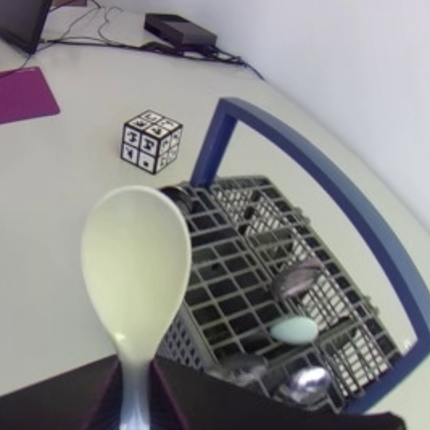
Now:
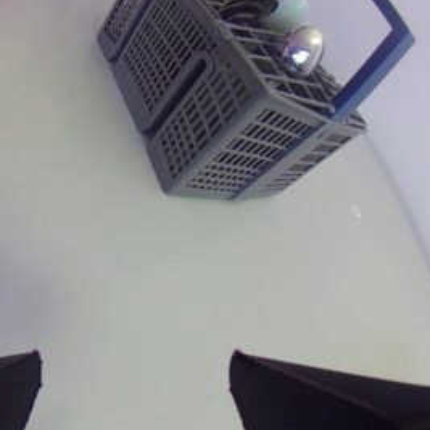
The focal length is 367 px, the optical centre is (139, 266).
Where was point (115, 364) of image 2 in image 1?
out of view
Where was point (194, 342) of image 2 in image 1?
out of view
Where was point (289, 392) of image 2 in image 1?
on the gripper
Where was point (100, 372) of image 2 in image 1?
out of view
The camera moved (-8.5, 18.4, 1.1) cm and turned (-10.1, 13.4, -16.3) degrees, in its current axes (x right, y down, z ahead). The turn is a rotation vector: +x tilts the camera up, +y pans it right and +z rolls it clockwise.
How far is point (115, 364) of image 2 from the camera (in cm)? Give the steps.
Same point in image 1: out of view, so can't triangulate
Depth ~ 20.3 cm
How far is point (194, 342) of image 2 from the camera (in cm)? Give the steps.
Same point in image 1: out of view, so can't triangulate
Depth ~ 23.3 cm
